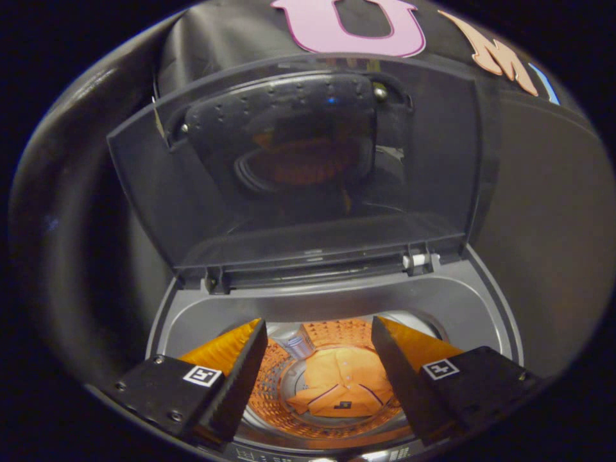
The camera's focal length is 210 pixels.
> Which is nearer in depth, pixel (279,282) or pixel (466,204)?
pixel (466,204)
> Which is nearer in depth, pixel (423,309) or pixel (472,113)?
pixel (472,113)
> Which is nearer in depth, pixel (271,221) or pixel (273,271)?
pixel (271,221)
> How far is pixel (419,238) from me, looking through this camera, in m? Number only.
0.186
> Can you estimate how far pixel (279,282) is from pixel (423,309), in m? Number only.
0.170
